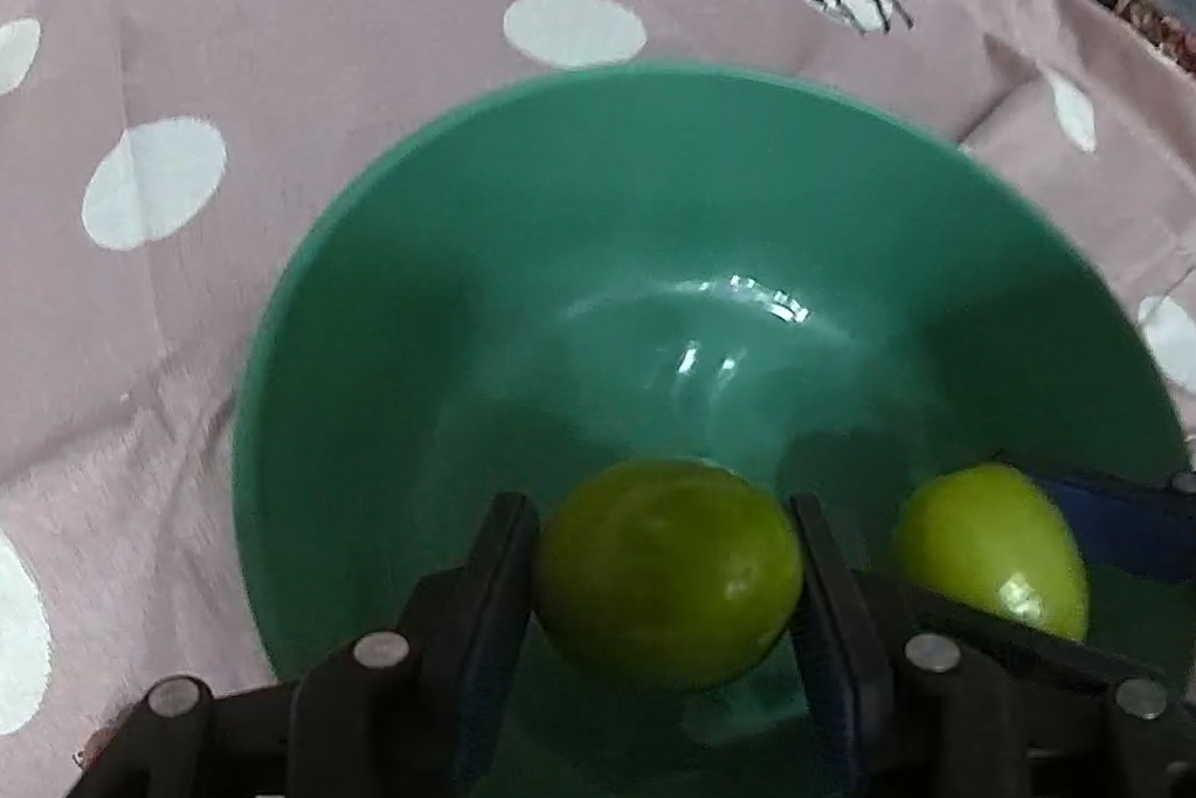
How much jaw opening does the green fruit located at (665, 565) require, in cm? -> 3.7 cm.
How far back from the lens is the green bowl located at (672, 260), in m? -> 0.220 m.
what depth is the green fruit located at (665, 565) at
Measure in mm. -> 86 mm.
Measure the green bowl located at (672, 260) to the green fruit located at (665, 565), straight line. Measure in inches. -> 5.6 in.
